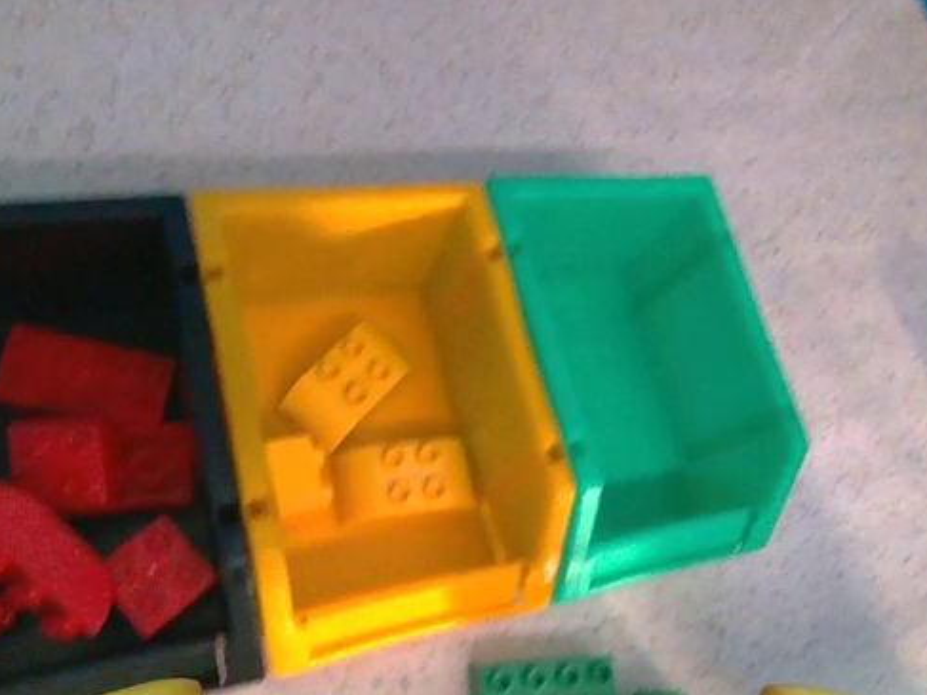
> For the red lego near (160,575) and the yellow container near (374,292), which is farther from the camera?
The yellow container
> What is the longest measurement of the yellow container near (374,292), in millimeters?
179 millimeters
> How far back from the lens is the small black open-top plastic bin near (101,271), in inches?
11.5 inches
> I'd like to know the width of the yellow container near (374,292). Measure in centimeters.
12.1 centimeters
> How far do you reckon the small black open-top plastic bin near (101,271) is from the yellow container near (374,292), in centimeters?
12.4 centimeters
